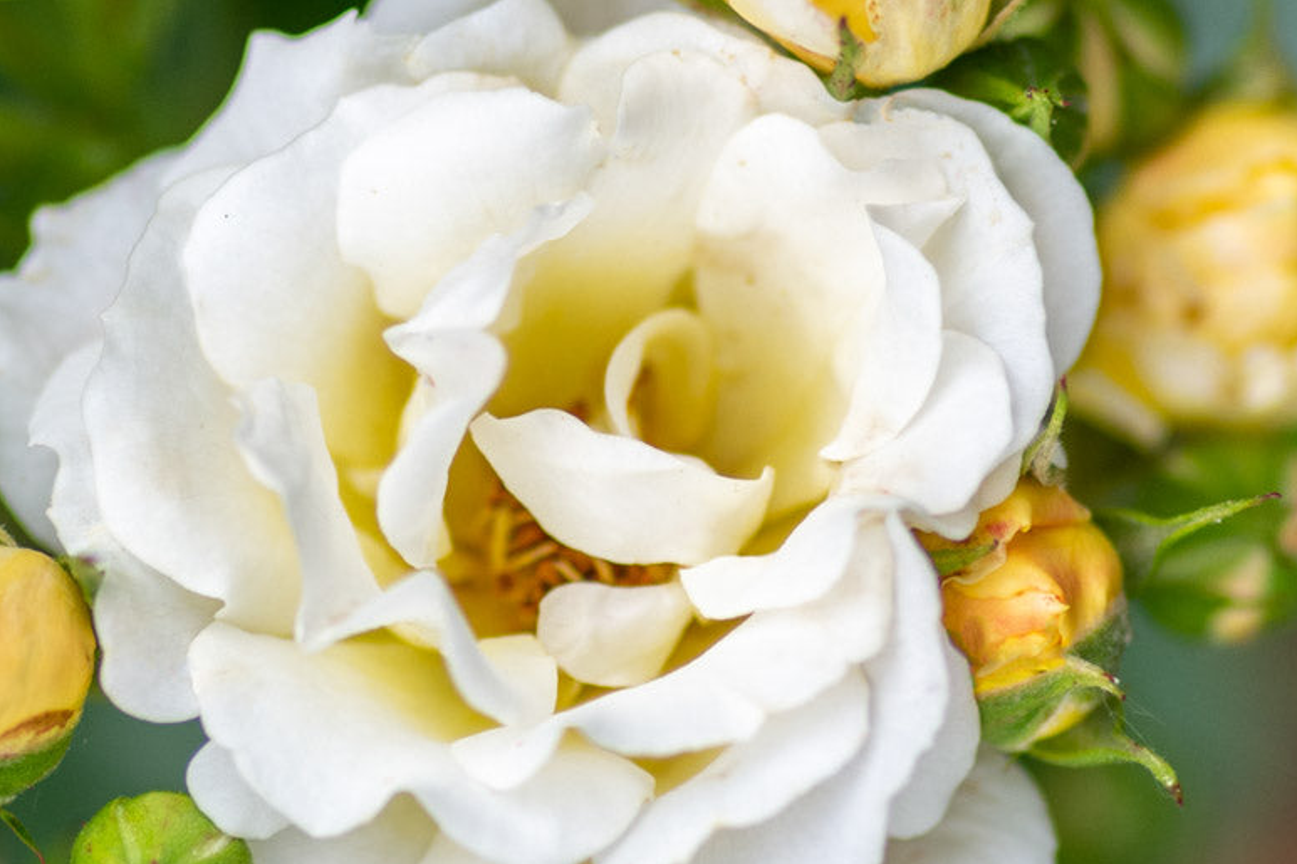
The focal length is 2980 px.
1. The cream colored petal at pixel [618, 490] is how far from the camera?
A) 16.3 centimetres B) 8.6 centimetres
A
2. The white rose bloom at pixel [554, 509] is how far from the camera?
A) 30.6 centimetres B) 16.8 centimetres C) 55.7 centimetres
B
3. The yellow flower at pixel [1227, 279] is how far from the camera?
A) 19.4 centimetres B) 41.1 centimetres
A
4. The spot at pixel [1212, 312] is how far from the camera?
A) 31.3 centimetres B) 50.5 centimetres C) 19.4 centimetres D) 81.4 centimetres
C
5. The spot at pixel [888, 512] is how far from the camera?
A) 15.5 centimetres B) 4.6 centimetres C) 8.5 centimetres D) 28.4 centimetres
A
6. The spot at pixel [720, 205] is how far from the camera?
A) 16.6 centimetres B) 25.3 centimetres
A
